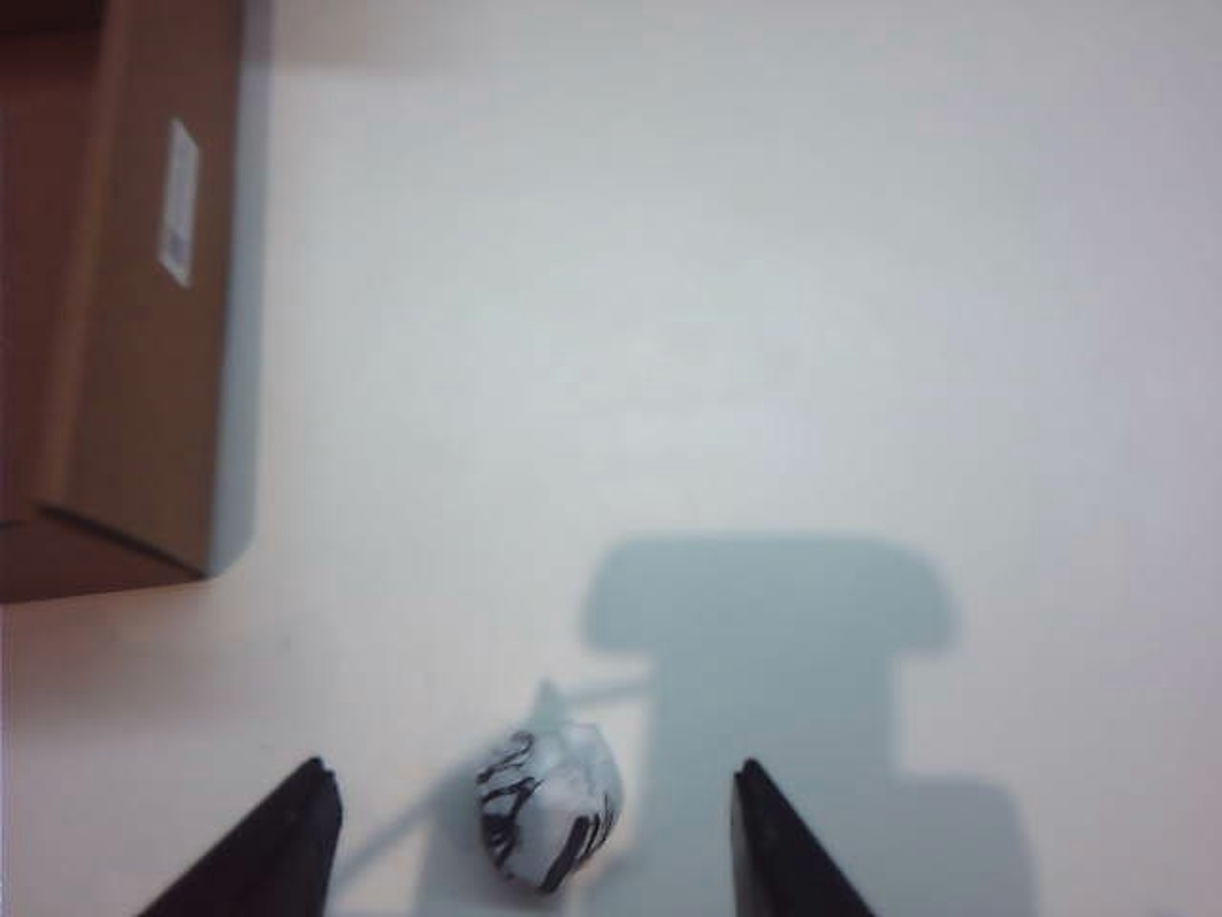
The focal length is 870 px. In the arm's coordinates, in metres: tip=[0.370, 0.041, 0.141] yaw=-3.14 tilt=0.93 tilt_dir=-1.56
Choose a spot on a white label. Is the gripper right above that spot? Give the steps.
White label: pixel (176, 239)
Where the gripper would land: (586, 796)
Error right in the picture ~ -0.104 m
Error up in the picture ~ 0.123 m
Picture right, in the arm's axes = (cos(yaw), sin(yaw)) = (cos(-3.14), sin(-3.14)) = (-1.000, -0.002)
Picture up, in the arm's axes = (-sin(yaw), cos(yaw)) = (0.002, -1.000)
Move = error right * picture right + error up * picture up = -0.104 * (-1.000, -0.002) + 0.123 * (0.002, -1.000) = (0.104, -0.123) m
New position = tip + move = (0.370, 0.041) + (0.104, -0.123) = (0.474, -0.082) m
Distance to move = sqrt(0.104**2 + (-0.123)**2) = 0.161 m
Lined up (within 0.02 m)? 0.161 >= 0.02, so no
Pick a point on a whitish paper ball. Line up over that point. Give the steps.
Whitish paper ball: pixel (548, 784)
Where the gripper would land: (586, 796)
Error right in the picture ~ -0.007 m
Error up in the picture ~ 0.002 m
Picture right, in the arm's axes = (cos(yaw), sin(yaw)) = (cos(-3.14), sin(-3.14)) = (-1.000, -0.002)
Picture up, in the arm's axes = (-sin(yaw), cos(yaw)) = (0.002, -1.000)
Move = error right * picture right + error up * picture up = -0.007 * (-1.000, -0.002) + 0.002 * (0.002, -1.000) = (0.007, -0.002) m
New position = tip + move = (0.370, 0.041) + (0.007, -0.002) = (0.377, 0.039) m
Distance to move = sqrt(0.007**2 + (-0.002)**2) = 0.007 m
Lined up already (within 0.02 m)? 0.007 < 0.02, so yes
